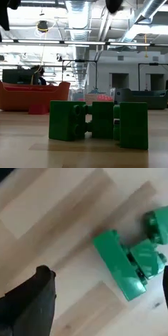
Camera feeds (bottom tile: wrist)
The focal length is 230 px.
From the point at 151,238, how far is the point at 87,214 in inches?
2.63

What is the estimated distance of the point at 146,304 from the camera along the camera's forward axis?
23.8 cm

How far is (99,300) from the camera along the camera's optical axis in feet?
0.788

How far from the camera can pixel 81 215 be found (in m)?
0.234

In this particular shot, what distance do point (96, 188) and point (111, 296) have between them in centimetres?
11.1

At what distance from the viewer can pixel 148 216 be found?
22.2cm

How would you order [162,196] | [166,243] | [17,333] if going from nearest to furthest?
[17,333] < [166,243] < [162,196]

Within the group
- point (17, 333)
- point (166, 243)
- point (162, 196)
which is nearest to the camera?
point (17, 333)

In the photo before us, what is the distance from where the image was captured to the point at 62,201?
0.234m

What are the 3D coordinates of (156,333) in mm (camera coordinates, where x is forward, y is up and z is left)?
(240, -83, -74)

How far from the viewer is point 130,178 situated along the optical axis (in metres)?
0.228

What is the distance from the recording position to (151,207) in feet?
0.751

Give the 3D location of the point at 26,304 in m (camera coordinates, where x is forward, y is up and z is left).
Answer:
(0.071, -0.016, 0.017)

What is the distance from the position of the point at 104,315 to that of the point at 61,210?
11.6 cm

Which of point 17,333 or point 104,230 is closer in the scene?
point 17,333

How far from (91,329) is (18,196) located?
0.514ft

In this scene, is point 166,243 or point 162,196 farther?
point 162,196

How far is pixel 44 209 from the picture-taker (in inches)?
9.27

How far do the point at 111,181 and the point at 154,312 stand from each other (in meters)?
0.140

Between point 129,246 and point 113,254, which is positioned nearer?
point 113,254

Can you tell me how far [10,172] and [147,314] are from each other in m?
0.203

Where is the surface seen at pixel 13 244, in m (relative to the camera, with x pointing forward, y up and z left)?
(0.241, 0.008, 0.073)

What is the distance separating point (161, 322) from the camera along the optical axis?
0.783 ft
